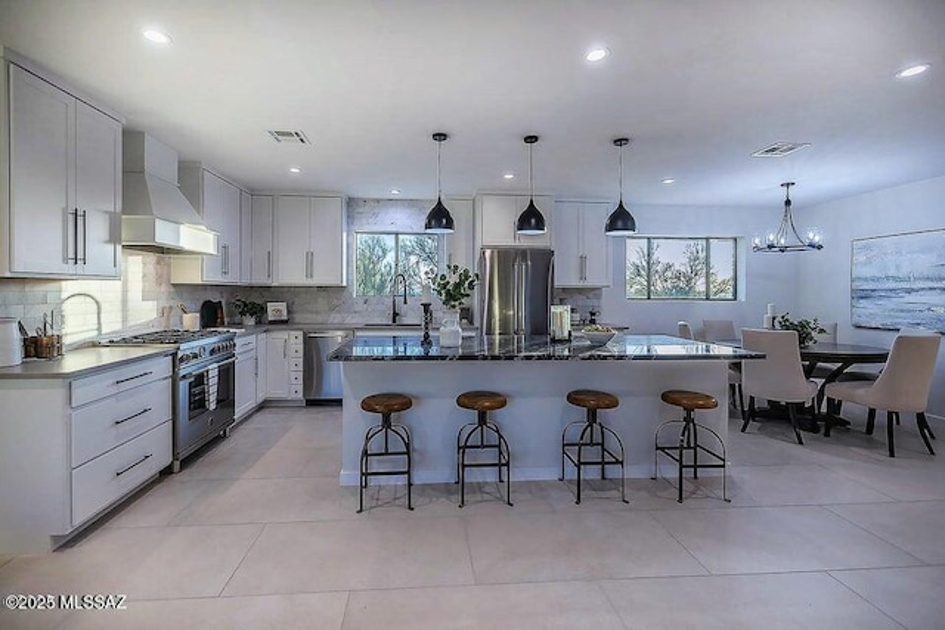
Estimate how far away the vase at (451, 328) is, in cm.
332.6
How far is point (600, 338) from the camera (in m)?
4.113
